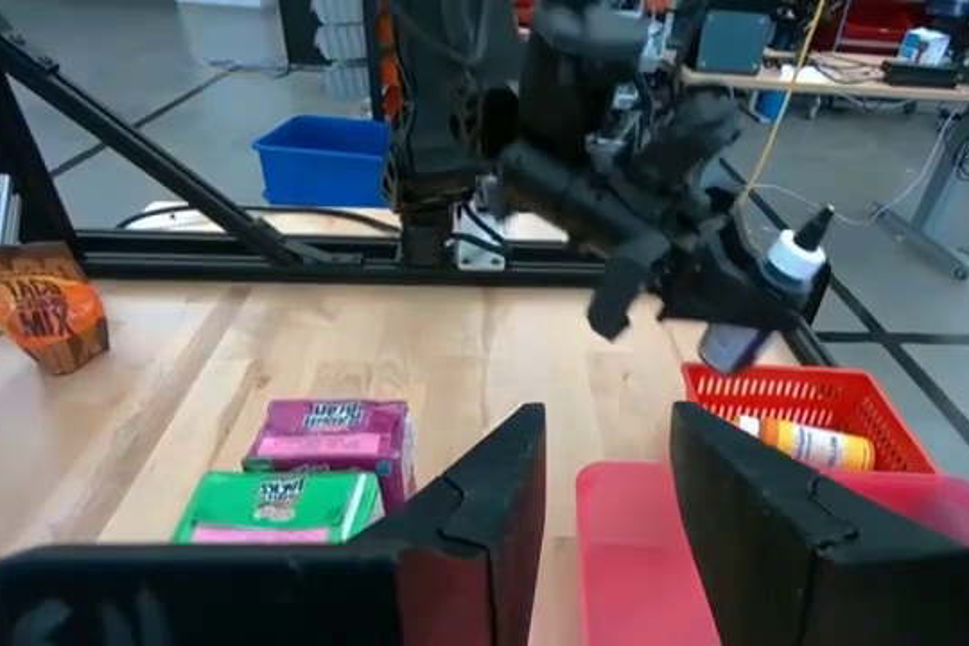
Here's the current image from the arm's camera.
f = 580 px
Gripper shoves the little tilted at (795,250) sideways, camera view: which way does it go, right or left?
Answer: right
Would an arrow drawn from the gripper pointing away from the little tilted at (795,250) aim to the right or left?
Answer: left
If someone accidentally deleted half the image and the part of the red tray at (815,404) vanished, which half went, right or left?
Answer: right
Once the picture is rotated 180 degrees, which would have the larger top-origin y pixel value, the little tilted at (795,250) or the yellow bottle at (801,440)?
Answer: the little tilted
